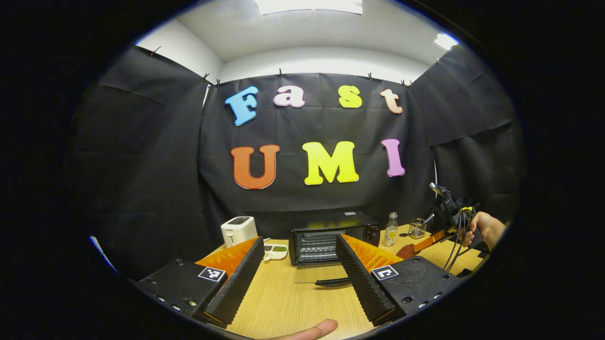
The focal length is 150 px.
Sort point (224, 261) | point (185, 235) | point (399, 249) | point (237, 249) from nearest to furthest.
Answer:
point (224, 261) < point (237, 249) < point (399, 249) < point (185, 235)

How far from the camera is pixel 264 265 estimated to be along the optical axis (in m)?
0.486

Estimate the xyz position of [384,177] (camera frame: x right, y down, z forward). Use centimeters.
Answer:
(53.5, 3.2, 85.3)

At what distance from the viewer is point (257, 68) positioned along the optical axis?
1.018m

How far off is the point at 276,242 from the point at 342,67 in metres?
1.641

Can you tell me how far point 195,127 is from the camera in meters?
0.765

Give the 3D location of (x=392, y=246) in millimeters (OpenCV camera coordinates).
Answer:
(416, 373, 513)

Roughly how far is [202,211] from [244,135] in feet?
2.025

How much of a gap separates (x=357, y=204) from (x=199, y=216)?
978 millimetres

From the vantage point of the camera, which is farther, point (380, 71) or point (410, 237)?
point (380, 71)

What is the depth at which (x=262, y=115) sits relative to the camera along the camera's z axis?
3.044 ft

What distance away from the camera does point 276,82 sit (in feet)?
3.175

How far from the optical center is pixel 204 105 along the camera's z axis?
2.768ft

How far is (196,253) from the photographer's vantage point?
0.642m

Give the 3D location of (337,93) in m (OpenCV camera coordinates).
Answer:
(0.282, -0.677, 0.963)

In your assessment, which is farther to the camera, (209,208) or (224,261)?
(209,208)

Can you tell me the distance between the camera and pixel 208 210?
32.45 inches

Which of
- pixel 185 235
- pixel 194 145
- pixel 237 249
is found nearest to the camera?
pixel 237 249

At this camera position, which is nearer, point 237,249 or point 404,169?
point 237,249

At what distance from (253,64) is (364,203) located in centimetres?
162.6

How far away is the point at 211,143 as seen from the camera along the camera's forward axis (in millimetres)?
835

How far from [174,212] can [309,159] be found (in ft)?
2.849

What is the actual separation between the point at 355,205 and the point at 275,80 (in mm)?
1173
